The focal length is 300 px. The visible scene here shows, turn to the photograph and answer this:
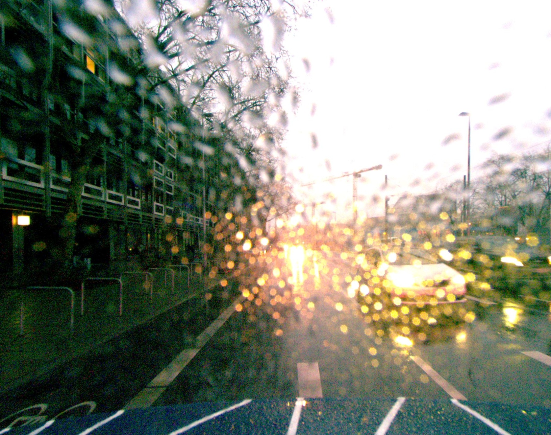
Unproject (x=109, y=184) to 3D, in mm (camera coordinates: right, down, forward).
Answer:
(-12417, -2340, 24406)

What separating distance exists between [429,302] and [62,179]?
1954cm

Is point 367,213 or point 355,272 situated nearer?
point 355,272

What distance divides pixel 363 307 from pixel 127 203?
22071 mm

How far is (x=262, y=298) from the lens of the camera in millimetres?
9503

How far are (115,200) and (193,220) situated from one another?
1567cm

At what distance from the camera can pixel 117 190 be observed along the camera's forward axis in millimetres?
25607

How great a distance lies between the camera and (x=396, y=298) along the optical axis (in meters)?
6.37

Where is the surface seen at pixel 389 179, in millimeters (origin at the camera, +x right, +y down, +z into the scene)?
(14298, -4673, 36648)

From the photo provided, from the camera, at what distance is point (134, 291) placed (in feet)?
36.3

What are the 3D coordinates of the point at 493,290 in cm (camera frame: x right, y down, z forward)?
(747, 247, 935)

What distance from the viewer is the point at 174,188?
34308mm

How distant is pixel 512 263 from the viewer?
919 centimetres

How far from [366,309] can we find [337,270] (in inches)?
425

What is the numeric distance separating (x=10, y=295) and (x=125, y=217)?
14426 millimetres

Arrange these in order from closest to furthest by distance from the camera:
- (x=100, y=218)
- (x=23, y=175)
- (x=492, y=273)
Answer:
(x=492, y=273) → (x=23, y=175) → (x=100, y=218)

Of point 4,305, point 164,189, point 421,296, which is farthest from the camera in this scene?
point 164,189

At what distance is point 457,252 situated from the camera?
20.1 ft

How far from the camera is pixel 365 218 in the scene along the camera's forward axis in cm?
4084

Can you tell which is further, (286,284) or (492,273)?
(286,284)

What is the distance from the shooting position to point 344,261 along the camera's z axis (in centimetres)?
2604

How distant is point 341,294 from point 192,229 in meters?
36.7

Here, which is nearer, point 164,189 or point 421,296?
point 421,296
